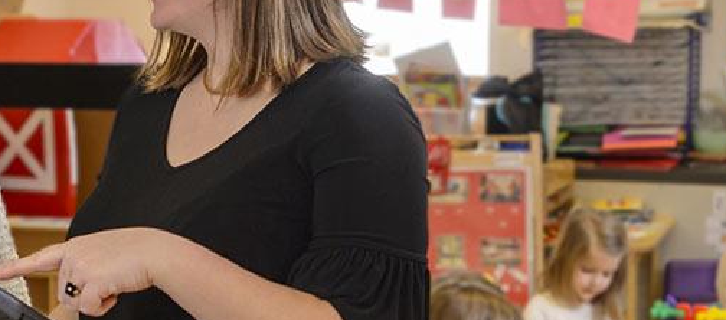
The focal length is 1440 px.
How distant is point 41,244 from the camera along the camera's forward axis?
4.32 meters

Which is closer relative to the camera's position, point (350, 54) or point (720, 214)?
point (350, 54)

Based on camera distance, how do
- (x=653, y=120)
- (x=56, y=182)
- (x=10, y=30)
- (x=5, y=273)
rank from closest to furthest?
(x=5, y=273), (x=56, y=182), (x=10, y=30), (x=653, y=120)

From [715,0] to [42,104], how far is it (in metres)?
3.28

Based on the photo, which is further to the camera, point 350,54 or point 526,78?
point 526,78

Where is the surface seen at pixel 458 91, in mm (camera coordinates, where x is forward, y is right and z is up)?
(4618, 306, 219)

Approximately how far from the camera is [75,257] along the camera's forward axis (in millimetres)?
1114

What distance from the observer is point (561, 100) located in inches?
256

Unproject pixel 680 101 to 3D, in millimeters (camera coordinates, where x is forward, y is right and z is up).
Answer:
(6441, 1409, 260)

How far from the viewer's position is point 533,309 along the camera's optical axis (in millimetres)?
3722

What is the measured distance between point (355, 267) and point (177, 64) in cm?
34

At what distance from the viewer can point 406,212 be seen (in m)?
1.17

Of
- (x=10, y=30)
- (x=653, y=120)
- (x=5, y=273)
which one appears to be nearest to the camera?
(x=5, y=273)

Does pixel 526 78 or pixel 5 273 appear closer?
pixel 5 273

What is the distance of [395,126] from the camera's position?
3.88 ft

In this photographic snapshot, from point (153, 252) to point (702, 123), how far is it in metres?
5.59

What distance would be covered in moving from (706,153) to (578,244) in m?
2.96

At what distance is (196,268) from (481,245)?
3.27 meters

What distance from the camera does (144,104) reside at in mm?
1376

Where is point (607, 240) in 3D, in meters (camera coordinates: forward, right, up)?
(3.58, 0.60, -0.20)

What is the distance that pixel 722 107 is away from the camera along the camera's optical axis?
253 inches

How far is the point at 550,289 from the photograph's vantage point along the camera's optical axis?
3754mm

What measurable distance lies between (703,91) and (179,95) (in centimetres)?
539
